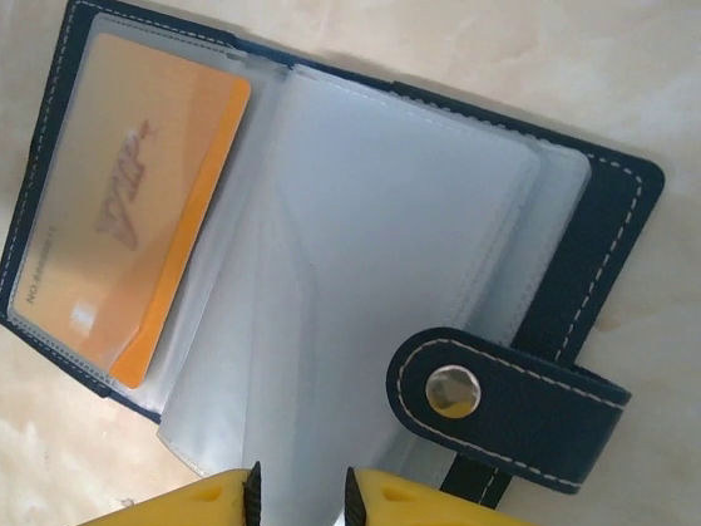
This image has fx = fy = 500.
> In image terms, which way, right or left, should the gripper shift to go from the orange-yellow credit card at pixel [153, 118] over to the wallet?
Right
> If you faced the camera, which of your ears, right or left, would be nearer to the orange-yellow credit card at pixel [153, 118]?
Right
